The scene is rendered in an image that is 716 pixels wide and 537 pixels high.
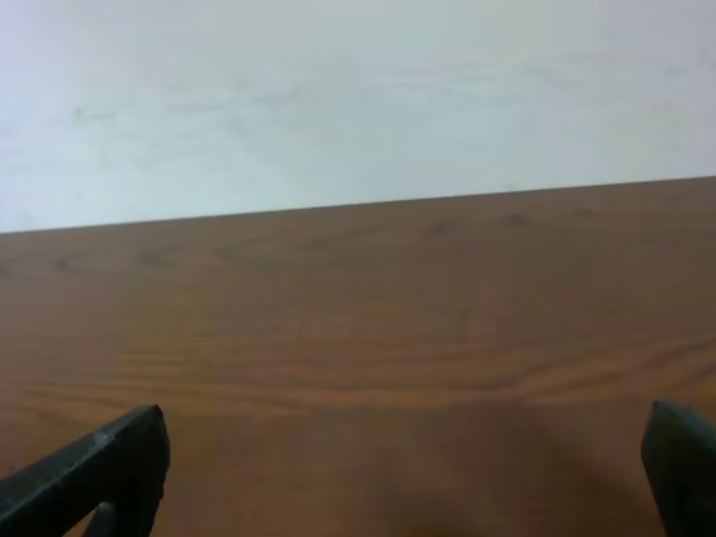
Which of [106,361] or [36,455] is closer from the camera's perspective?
[36,455]

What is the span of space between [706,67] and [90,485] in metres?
0.65

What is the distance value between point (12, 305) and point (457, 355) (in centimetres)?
46.0

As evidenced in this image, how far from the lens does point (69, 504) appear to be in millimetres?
74

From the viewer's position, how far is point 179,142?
62.0cm

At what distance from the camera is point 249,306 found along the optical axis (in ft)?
1.50

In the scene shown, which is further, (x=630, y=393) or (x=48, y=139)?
(x=48, y=139)

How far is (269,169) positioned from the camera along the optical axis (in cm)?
62.2

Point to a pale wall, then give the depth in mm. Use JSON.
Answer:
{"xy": [375, 90], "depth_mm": 558}

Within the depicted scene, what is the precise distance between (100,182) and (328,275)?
0.37 metres

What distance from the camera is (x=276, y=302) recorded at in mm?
459

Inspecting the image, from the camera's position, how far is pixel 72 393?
0.39m

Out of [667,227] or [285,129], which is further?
[285,129]

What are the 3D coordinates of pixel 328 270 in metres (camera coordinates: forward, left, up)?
(0.494, 0.028, -0.002)

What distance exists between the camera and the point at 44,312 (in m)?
0.51

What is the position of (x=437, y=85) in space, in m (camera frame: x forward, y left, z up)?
(0.546, -0.092, 0.209)

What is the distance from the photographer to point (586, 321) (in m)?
0.37

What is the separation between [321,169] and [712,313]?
0.44 meters
